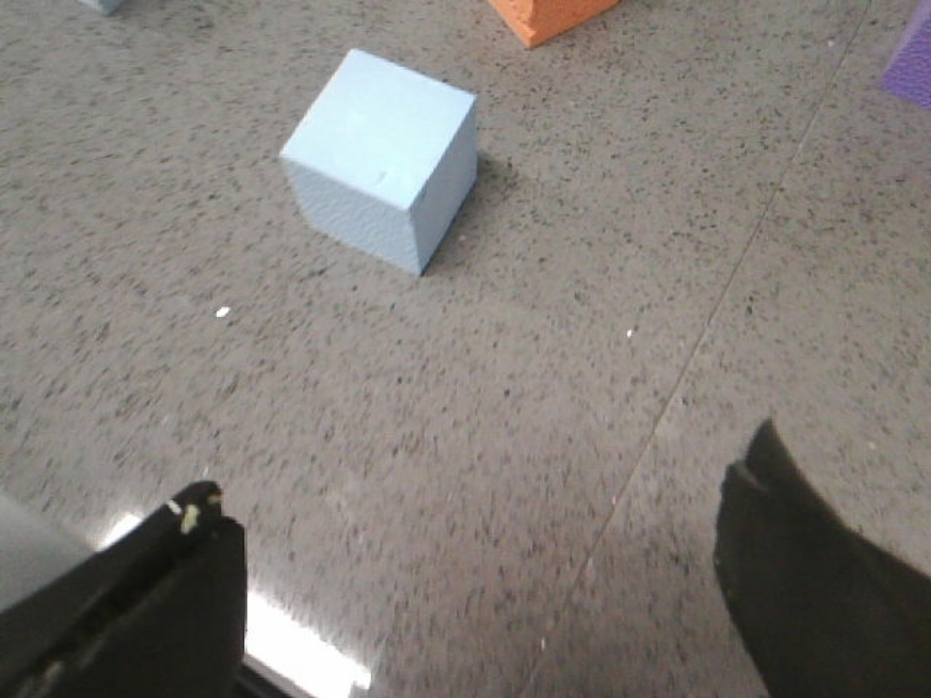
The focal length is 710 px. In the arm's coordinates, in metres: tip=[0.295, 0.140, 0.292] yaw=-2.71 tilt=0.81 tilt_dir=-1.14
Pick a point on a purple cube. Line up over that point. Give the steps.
Purple cube: at (906, 79)
Spot straight below the gripper: (482, 619)
Gap right in the picture ~ 0.219 m
Gap up in the picture ~ 0.245 m
Picture right, in the arm's axes = (cos(yaw), sin(yaw)) = (cos(-2.71), sin(-2.71)) = (-0.908, -0.418)
Picture up, in the arm's axes = (-sin(yaw), cos(yaw)) = (0.418, -0.908)
Move = gap right * picture right + gap up * picture up = 0.219 * (-0.908, -0.418) + 0.245 * (0.418, -0.908) = (-0.096, -0.314) m
New position = tip + move = (0.295, 0.140) + (-0.096, -0.314) = (0.199, -0.174) m
Distance to move = sqrt((-0.096)**2 + (-0.314)**2) = 0.328 m
Lined up to begin with (within 0.02 m)? 0.328 >= 0.02, so no
